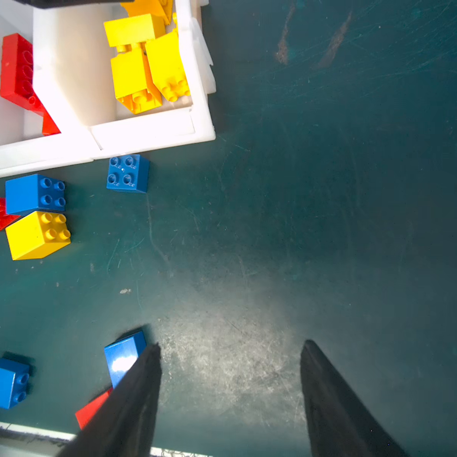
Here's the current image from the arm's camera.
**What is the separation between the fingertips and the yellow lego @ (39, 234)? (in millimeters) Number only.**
230

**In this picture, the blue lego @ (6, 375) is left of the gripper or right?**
left

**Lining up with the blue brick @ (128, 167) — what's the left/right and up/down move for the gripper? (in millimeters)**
88 left, 14 up

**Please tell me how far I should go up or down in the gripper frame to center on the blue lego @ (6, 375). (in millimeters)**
157 down

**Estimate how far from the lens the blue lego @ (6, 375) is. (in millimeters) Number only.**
248

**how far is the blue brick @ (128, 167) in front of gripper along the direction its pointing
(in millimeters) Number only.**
173

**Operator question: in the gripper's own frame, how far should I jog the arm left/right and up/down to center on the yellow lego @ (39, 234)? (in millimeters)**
173 left, 39 down

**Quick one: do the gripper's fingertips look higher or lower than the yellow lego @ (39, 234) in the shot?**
lower

